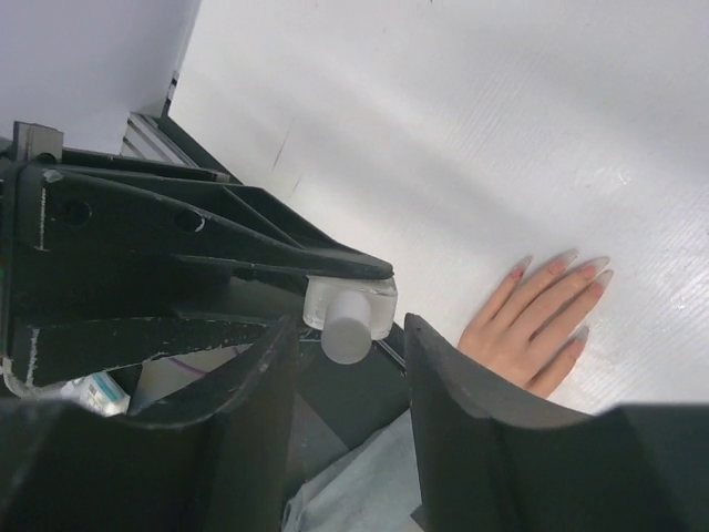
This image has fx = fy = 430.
<question>Check whether the camera can see a white cap. Yes or no?</question>
<answer>yes</answer>
<question>Point to any nails, then give the depth in meters.</question>
<answer>(587,272), 0.341 meters</answer>
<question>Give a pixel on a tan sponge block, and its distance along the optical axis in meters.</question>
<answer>This image doesn't seem to have a tan sponge block in it.</answer>
